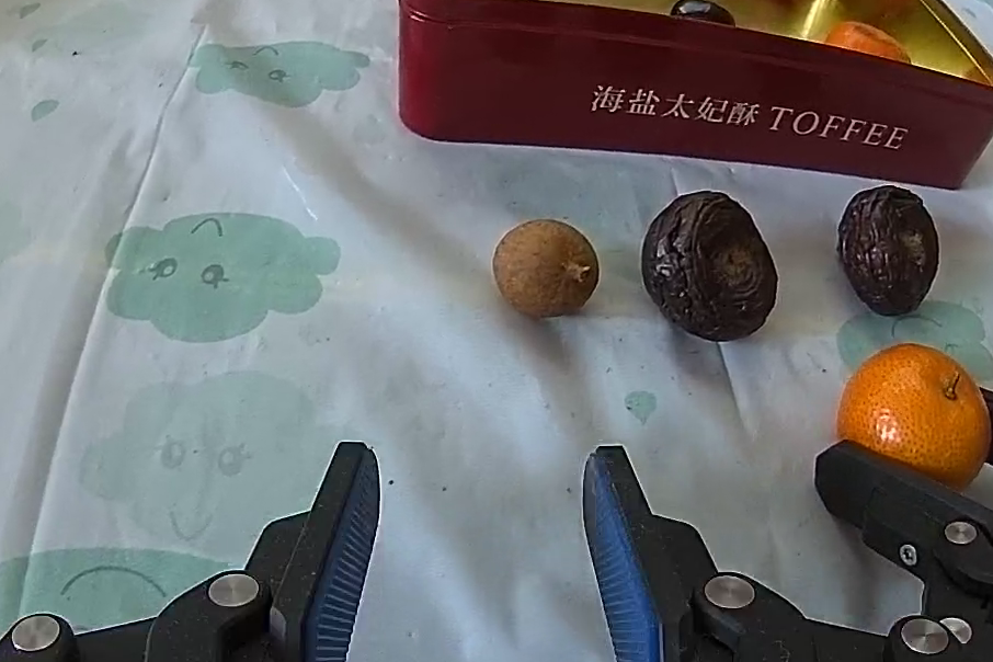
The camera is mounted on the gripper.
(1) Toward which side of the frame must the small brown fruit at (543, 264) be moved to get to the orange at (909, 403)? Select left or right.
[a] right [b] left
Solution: a
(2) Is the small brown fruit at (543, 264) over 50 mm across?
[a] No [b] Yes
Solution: a
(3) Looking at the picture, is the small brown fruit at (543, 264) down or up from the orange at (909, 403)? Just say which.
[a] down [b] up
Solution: b
